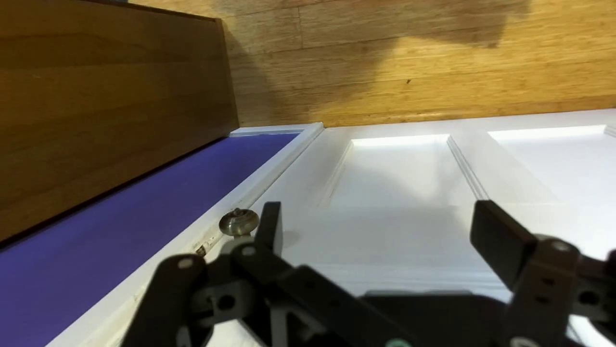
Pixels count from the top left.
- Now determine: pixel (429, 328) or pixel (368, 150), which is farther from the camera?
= pixel (368, 150)
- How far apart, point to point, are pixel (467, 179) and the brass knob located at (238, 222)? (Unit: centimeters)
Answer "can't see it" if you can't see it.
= 46.1
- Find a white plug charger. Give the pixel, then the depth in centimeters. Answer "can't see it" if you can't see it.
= can't see it
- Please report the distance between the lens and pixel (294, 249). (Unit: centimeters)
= 49.1
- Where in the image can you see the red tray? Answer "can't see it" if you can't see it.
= can't see it
